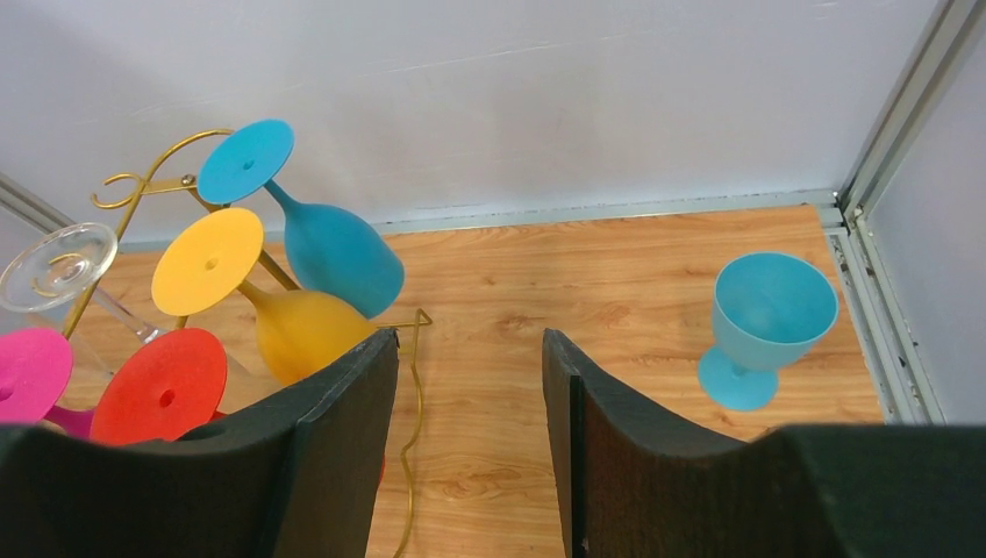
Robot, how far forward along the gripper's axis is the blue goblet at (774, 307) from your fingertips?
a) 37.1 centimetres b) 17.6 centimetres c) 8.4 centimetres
b

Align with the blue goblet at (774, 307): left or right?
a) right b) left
a

